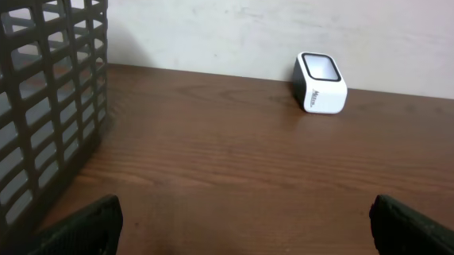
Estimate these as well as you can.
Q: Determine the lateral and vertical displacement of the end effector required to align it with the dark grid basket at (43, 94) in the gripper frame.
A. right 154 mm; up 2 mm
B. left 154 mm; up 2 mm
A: B
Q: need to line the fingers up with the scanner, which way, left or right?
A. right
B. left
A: A
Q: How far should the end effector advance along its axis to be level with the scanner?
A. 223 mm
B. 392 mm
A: B
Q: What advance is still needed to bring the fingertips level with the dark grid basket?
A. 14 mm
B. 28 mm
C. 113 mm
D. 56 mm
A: C
